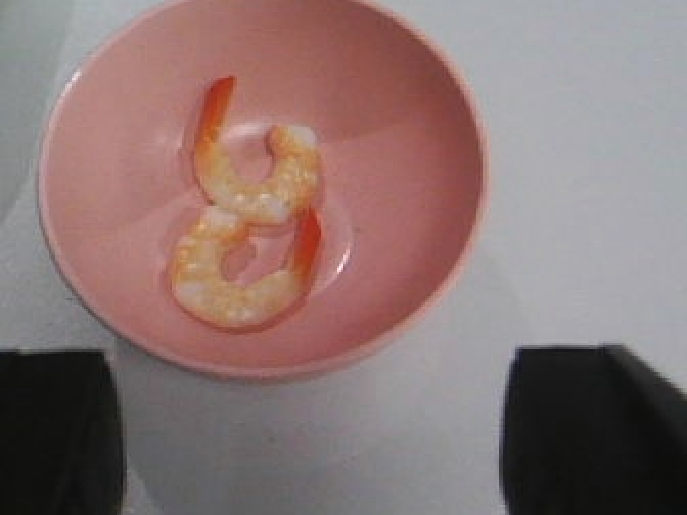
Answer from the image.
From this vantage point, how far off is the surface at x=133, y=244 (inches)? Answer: 13.1 inches.
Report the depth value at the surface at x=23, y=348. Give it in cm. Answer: 33.5 centimetres.
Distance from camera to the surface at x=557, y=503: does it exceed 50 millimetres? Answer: Yes.
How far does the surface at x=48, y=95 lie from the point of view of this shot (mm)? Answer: 377 millimetres.
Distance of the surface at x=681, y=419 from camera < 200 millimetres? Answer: Yes.
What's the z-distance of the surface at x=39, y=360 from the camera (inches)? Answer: 4.2 inches.
